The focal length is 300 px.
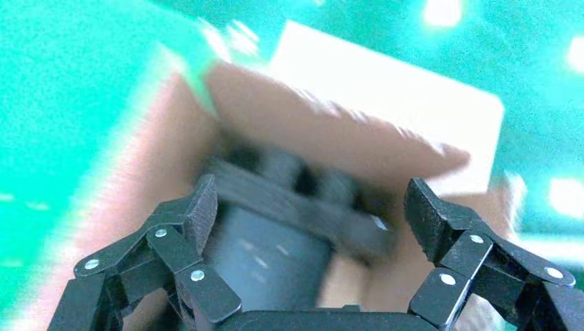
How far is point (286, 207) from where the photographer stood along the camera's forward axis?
34.7 cm

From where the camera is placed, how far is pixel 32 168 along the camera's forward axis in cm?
40.4

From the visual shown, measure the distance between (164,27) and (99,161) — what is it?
21.6cm

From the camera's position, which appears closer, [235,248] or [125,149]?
[125,149]

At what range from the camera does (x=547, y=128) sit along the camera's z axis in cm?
45.0

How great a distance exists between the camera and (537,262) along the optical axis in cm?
9.1

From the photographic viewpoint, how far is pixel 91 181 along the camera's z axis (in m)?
0.41

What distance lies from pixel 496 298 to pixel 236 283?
1.173ft

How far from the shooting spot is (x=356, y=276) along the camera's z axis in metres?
0.41

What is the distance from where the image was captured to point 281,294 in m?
0.41

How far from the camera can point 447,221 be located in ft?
0.36

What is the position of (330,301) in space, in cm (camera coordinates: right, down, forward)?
(5.0, 17.9, 40.4)

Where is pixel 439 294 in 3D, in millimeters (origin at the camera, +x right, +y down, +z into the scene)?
(38, 33, 77)

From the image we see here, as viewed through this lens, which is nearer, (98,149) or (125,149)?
(125,149)

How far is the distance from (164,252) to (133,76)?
16.51 inches

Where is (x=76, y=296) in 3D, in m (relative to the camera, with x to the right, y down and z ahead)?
(-0.056, 0.033, 0.076)

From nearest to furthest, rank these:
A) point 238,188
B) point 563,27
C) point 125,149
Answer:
point 125,149 → point 238,188 → point 563,27

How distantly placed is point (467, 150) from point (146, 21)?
18.10 inches

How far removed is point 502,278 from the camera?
93 millimetres

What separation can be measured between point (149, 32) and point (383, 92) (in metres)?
0.36

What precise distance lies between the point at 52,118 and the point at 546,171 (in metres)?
0.71

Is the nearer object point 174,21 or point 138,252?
point 138,252

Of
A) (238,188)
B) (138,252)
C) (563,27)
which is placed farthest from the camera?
(563,27)
